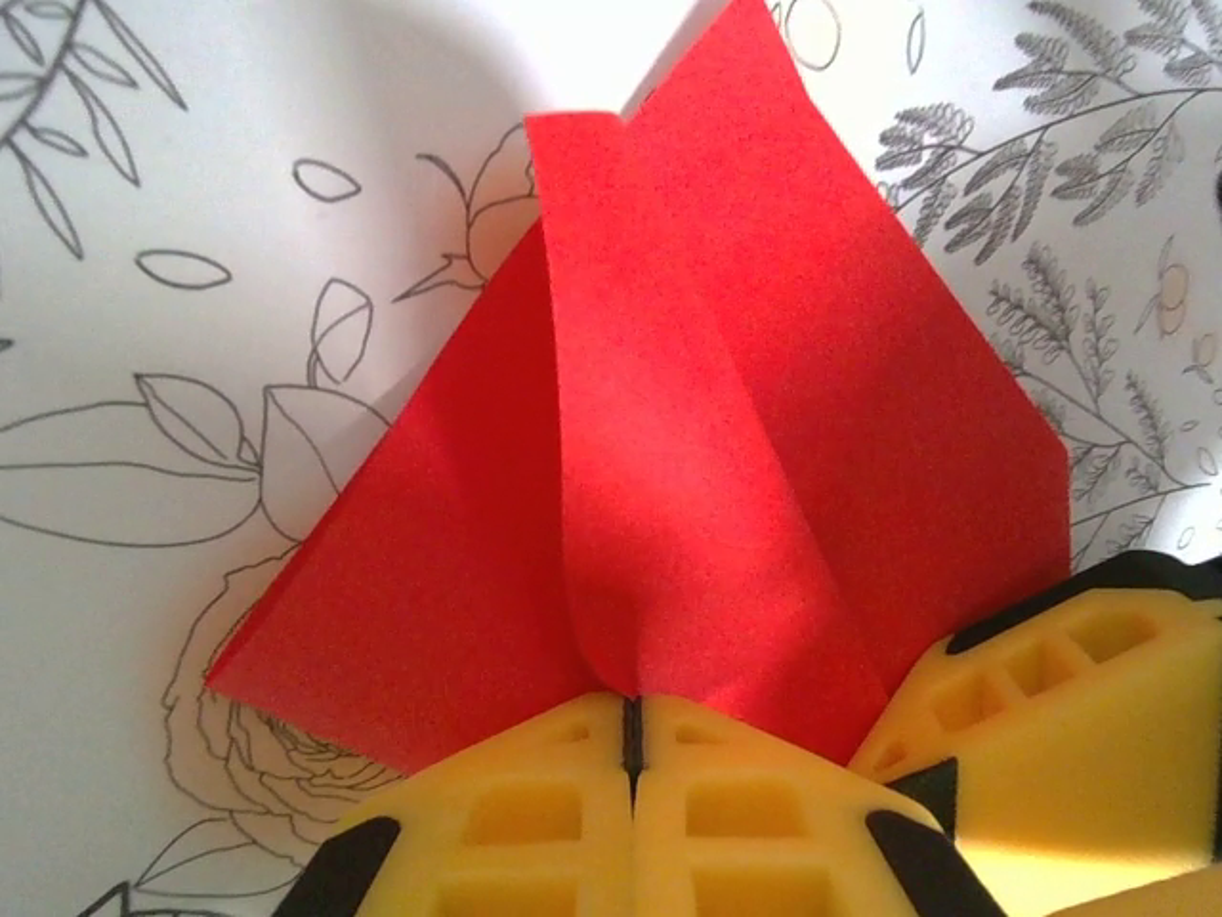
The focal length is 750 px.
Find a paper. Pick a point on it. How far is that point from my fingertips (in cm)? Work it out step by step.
Where the fingertips would meet: pixel (631, 732), depth: about 9.4 cm
Paper: pixel (749, 516), depth: about 9.9 cm
Forward = object depth - fingertip depth = 9.9 - 9.4 = 0.5 cm
Right of the fingertips: about 1.6 cm
Down from the fingertips: about -2.7 cm
Distance = sqrt(forward^2 + right^2 + down^2) = sqrt(0.5^2 + 1.6^2 + (-2.7)^2) = 3.2 cm
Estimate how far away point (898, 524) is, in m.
0.118
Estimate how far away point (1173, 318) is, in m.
0.147
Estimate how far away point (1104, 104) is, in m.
0.125
